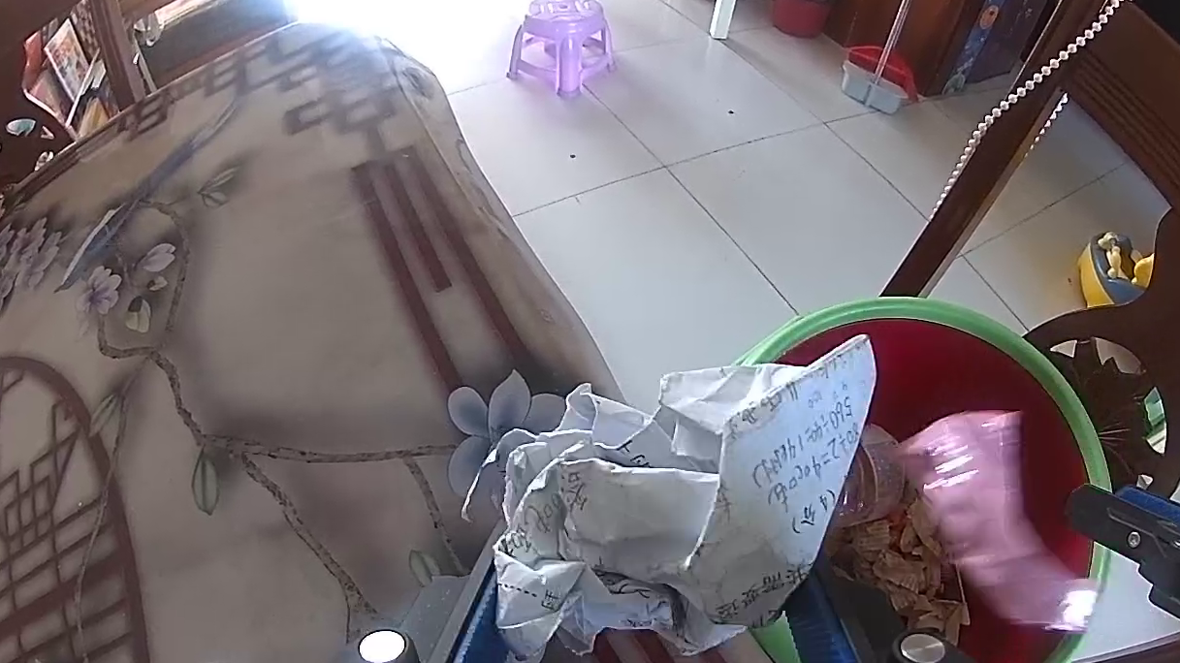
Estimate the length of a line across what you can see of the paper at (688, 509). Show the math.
Physical size ≈ 5.9 cm
Endpoints: (495, 545), (843, 481)
Size in the image = √((843 − 495)² + (545 − 481)²) = 354 px
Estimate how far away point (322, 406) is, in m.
0.24
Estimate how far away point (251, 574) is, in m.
0.20
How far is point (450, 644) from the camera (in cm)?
7.6
